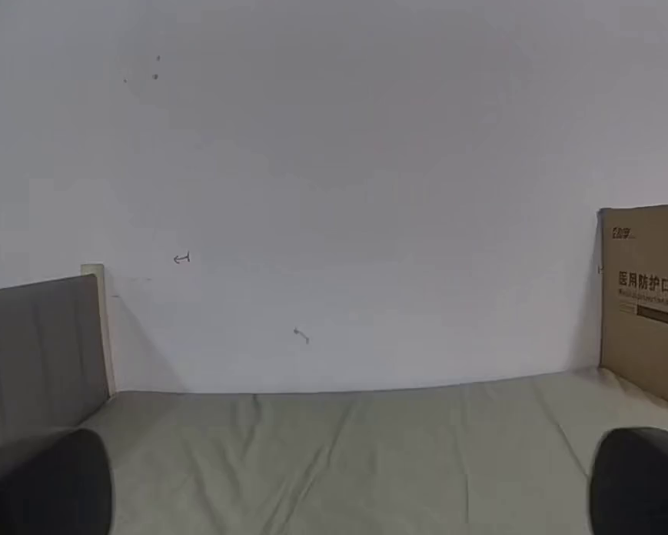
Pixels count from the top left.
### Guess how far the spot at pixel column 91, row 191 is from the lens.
1.183 m

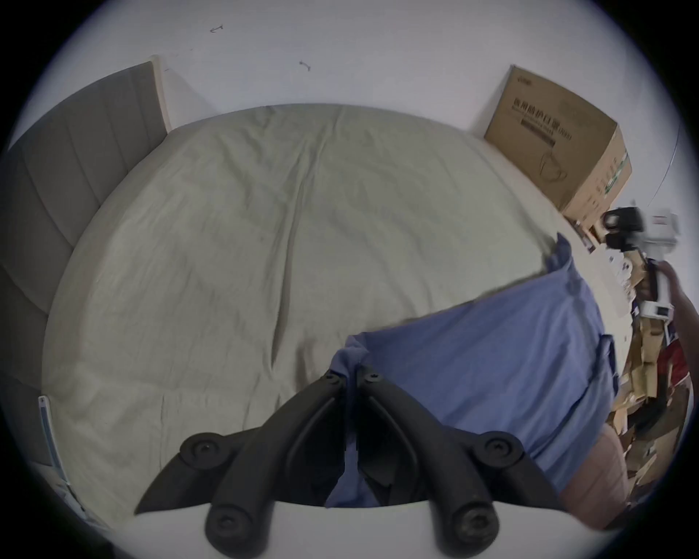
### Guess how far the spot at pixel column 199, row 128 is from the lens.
0.443 m

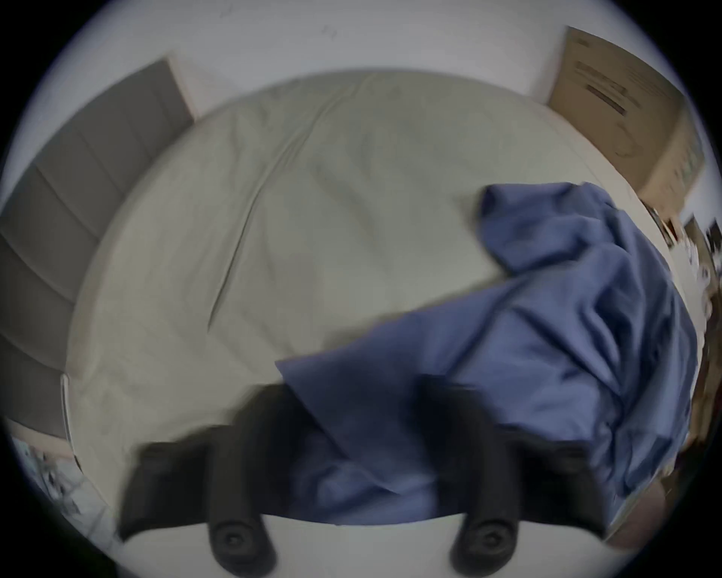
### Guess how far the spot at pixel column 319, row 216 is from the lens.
0.163 m

